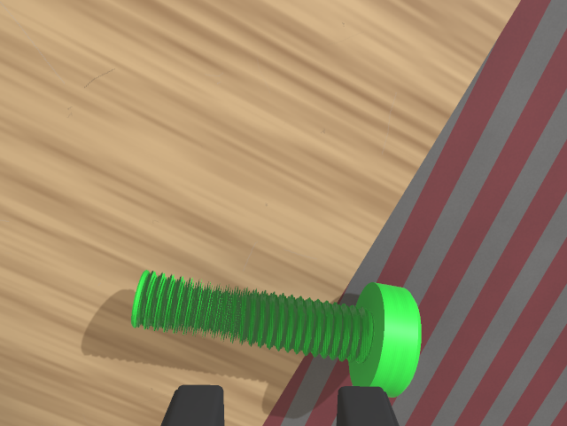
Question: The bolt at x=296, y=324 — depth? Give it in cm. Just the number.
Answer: 16.0

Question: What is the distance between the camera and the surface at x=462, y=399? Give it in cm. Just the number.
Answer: 20.2

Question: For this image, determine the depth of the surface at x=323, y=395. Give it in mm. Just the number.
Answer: 198

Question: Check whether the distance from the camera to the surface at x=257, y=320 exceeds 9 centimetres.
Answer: yes

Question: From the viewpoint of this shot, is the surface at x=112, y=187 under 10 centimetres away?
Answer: no

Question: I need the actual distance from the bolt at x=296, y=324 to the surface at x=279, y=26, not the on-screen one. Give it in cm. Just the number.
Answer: 9.8

